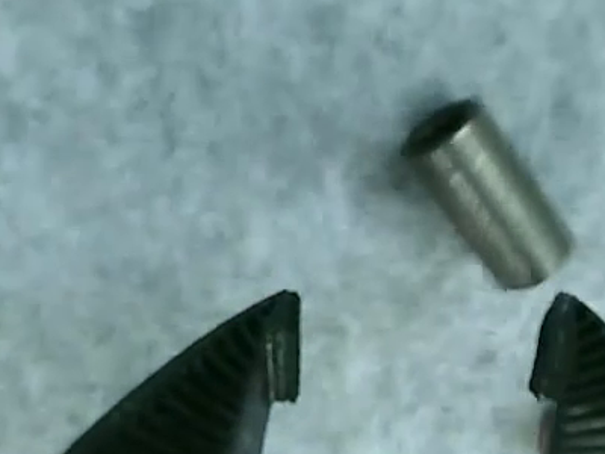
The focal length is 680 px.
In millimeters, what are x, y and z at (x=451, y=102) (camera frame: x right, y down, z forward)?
(28, -24, 128)

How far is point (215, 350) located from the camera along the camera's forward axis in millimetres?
108

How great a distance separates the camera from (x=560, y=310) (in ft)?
0.352

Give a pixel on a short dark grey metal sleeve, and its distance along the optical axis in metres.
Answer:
[487,197], 0.119 metres

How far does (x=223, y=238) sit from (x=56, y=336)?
0.043 m

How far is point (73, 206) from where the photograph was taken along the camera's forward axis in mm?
140

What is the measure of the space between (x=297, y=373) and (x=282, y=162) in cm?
4.2

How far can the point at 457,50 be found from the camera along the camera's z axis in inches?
4.87

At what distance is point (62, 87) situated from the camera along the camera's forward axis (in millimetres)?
130

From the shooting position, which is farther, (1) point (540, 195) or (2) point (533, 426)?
(2) point (533, 426)

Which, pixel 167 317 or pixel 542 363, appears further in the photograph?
pixel 167 317

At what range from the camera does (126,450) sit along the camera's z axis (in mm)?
89

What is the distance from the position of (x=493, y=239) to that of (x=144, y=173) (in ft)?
0.225

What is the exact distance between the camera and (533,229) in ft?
0.401

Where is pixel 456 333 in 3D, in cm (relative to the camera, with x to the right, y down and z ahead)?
(3.4, 2.3, 14.9)

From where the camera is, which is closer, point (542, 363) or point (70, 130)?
point (542, 363)

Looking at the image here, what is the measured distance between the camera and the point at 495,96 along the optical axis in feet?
0.416
